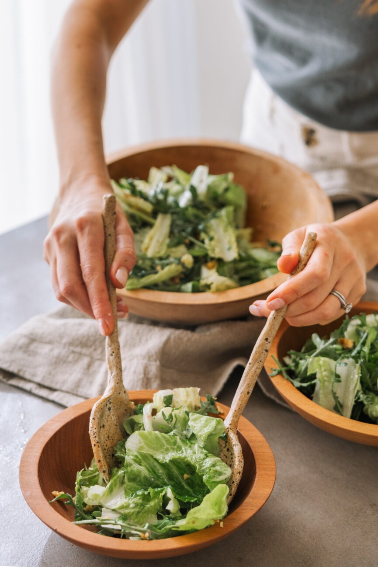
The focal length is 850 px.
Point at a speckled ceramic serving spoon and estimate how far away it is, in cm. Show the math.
Location: (116, 389)
Edge pixels: (107, 480), (112, 194)
Apparent span = √((112 - 107)² + (480 - 194)²) = 286 px
Actual span ≈ 22.8 cm
Distance = focal length × actual span / apparent span = 850 × 22.8 / 286 = 67.8 cm
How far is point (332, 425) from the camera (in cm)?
67.3
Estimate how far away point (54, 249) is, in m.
0.77
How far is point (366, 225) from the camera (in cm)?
77.4
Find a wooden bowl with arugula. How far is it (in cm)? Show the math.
Location: (208, 224)
Edge pixels: (118, 291), (303, 172)
Apparent span = √((303 - 118)² + (291 - 172)²) = 220 px
Actual span ≈ 25.0 cm
Distance = focal length × actual span / apparent span = 850 × 25.0 / 220 = 96.6 cm
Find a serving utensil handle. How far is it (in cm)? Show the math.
Location: (265, 343)
Edge pixels: (227, 426), (314, 232)
Apparent span = √((314 - 227)² + (426 - 232)²) = 213 px
Actual span ≈ 16.8 cm
Distance = focal length × actual span / apparent span = 850 × 16.8 / 213 = 67.0 cm
